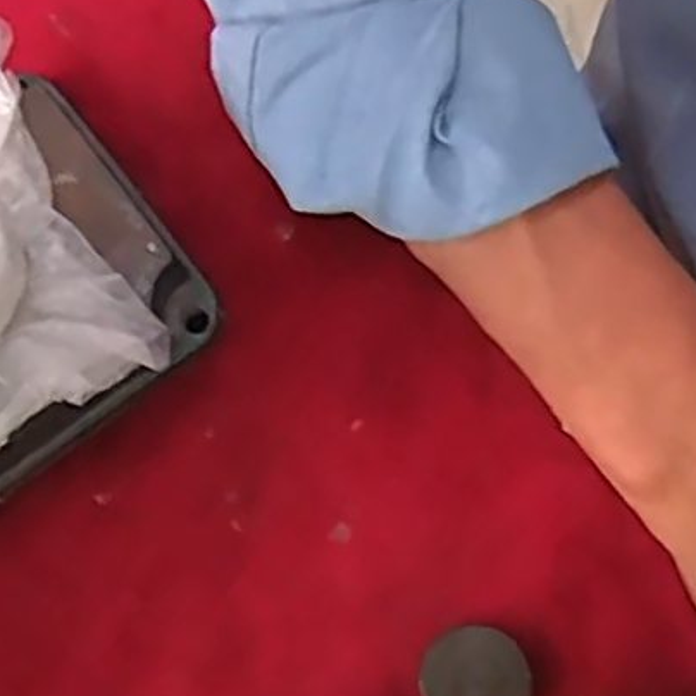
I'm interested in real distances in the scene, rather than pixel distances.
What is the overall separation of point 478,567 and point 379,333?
82mm

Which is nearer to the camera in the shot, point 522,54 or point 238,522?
point 522,54

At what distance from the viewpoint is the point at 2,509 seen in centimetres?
33.2

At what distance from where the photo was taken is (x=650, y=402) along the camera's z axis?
0.295m

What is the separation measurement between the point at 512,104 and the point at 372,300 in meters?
0.086

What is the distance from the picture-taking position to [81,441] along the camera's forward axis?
1.108ft

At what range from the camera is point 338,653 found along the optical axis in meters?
0.327

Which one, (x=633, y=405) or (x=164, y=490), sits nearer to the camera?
(x=633, y=405)

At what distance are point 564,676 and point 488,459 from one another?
7.0cm

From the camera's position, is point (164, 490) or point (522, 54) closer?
point (522, 54)

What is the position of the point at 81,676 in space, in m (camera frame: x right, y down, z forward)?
(-0.083, 0.102, 0.326)

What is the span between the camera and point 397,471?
34.2cm

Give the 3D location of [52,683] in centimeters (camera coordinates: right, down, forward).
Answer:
(-9.2, 10.4, 32.5)

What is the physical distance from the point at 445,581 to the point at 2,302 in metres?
0.160

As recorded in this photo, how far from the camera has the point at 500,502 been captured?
1.107 feet

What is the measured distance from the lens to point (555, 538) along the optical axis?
33.4 cm

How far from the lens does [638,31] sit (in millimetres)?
353

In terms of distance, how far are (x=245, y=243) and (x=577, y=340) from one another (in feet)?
0.389

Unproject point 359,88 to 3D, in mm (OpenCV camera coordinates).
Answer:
(3, -75, 304)

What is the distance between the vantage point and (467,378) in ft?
1.135

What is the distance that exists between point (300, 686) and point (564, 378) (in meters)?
0.125
